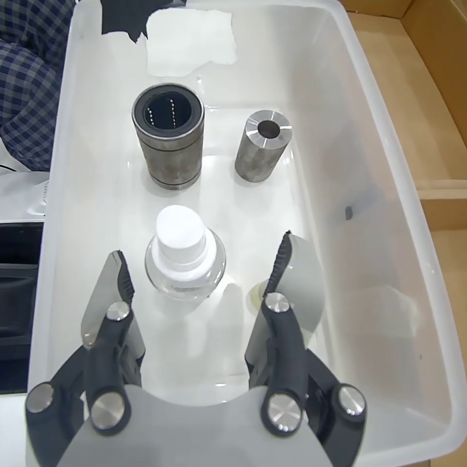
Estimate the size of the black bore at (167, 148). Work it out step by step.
True size ≈ 8.1 cm
Edges: (167, 83), (167, 188)
Apparent size = 188 − 83 = 105 px
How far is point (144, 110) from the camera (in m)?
0.165
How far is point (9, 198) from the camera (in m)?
0.465
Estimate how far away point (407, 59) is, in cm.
27.6
